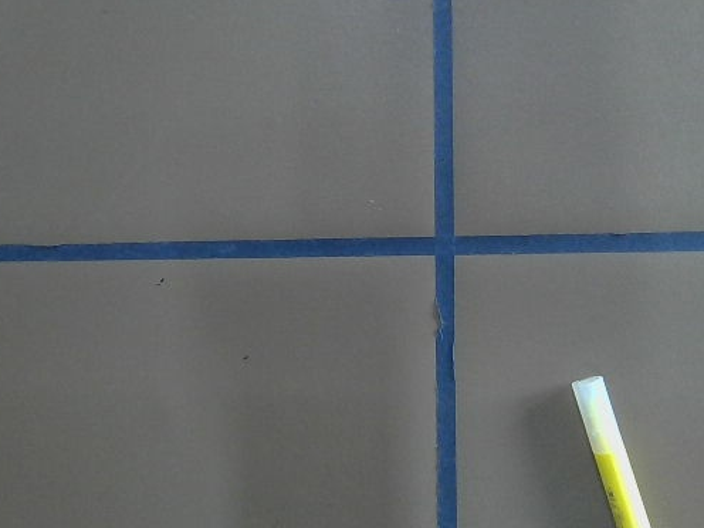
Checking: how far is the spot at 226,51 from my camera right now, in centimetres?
That's 37.1 cm.
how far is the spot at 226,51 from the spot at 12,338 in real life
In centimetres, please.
My estimate is 20.7 cm.
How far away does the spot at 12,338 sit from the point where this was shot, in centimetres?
Maybe 38.6 cm.
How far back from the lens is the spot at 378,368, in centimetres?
Around 35.4 cm.
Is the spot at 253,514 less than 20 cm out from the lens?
No
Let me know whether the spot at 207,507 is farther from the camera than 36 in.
No
